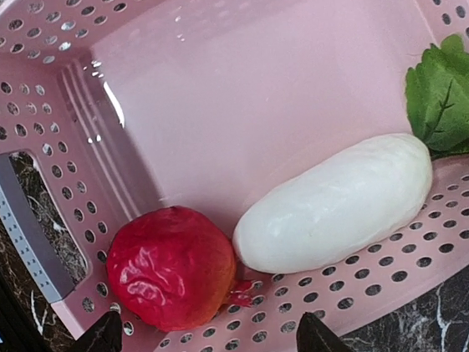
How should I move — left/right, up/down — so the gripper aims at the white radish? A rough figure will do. right by 62 mm, up by 23 mm
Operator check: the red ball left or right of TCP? left
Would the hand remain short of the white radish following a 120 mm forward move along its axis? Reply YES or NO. NO
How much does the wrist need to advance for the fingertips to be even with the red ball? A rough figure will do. 38 mm
